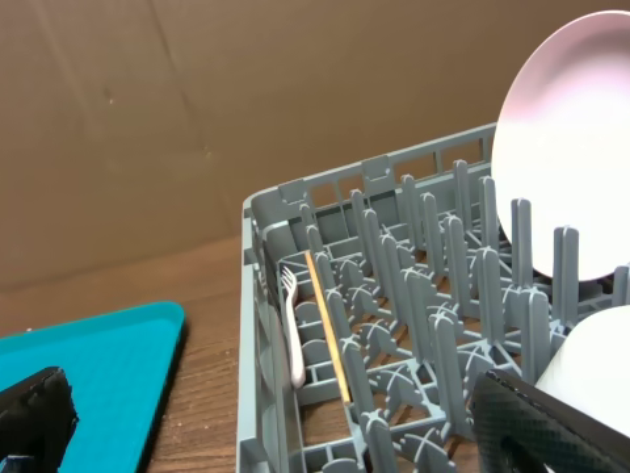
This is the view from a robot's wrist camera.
1. How far away is the teal tray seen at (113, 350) from the hand's fingertips?
[a] 9.5 cm [b] 19.9 cm [c] 41.6 cm [d] 4.5 cm
c
